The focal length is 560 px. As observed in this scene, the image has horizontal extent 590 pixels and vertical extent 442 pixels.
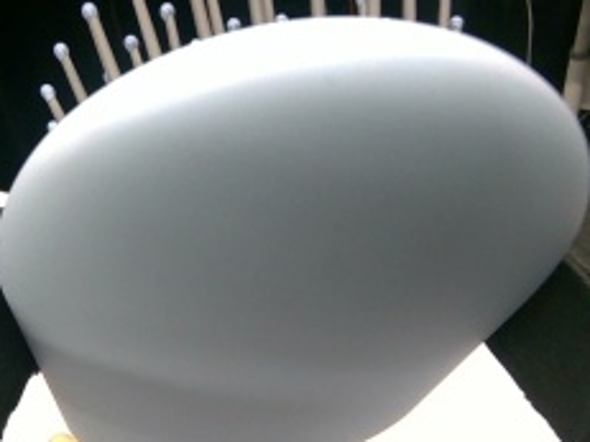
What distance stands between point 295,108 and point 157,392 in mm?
45

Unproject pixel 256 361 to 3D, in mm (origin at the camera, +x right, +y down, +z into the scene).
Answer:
(-5, 19, 74)

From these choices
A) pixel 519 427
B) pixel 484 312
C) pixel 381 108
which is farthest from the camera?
pixel 519 427

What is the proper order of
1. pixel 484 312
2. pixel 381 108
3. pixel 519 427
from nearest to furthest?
pixel 381 108
pixel 484 312
pixel 519 427

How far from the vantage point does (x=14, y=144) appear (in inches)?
50.05

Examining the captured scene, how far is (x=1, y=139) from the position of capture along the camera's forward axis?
4.044ft

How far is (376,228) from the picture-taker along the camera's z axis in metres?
0.07

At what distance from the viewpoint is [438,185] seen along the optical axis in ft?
0.21

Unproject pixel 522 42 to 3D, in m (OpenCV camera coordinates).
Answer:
(0.555, -0.443, 1.456)

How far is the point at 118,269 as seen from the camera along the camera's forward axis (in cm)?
6.3

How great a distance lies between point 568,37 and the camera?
140.6 centimetres

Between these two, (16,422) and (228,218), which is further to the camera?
(16,422)

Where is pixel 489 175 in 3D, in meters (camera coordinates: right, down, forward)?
(0.022, -0.005, 0.066)

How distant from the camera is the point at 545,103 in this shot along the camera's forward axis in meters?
0.07

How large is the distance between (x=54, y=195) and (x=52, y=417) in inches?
10.66

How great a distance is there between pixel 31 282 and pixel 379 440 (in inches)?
9.02

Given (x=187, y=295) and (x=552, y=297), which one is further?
(x=552, y=297)

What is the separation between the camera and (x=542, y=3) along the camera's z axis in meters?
1.40

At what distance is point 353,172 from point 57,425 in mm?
280

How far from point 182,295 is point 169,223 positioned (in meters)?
0.01

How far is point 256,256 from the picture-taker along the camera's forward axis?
64mm

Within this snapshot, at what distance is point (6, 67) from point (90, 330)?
4.485 feet

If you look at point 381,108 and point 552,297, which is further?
point 552,297
